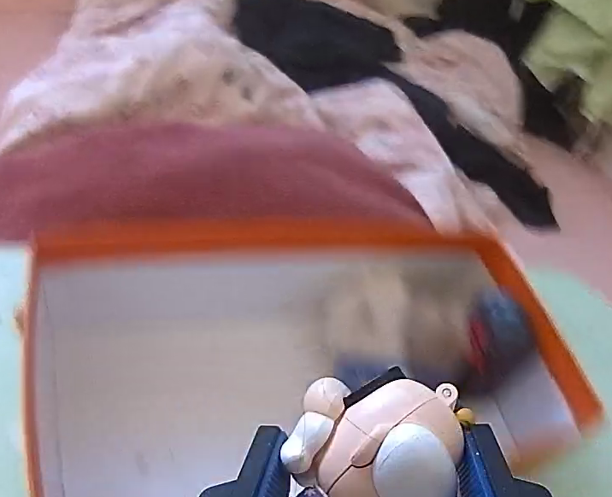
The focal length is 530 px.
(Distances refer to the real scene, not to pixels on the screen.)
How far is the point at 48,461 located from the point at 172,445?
2.32 inches

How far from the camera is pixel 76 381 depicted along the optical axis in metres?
0.224

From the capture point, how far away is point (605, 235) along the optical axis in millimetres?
800

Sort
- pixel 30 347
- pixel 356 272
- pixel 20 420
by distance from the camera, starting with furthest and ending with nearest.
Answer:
pixel 356 272 > pixel 20 420 > pixel 30 347

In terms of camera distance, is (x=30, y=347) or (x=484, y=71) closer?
(x=30, y=347)

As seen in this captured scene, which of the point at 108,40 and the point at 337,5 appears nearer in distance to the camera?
the point at 108,40

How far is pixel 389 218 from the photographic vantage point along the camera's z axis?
1.247 ft

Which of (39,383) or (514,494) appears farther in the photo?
(39,383)

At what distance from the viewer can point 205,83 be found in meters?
0.523

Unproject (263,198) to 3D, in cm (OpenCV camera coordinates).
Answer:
(-2.8, -3.3, 34.8)

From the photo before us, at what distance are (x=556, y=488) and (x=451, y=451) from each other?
0.648 feet

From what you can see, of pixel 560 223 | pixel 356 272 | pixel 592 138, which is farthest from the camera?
pixel 592 138

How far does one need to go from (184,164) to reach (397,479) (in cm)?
29.0

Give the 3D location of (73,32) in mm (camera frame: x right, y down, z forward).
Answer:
(-362, -335, 704)

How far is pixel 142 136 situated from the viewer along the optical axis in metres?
0.381

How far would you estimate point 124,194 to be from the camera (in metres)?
0.324

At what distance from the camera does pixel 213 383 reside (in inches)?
9.63

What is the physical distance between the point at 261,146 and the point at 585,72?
0.806 meters

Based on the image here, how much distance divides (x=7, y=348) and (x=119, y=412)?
0.070 metres

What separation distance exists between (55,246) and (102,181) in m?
0.134

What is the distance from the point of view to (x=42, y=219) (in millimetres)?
304

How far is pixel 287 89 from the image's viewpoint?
2.242 feet

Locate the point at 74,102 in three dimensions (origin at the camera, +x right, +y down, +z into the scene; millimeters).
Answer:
(-217, -139, 446)
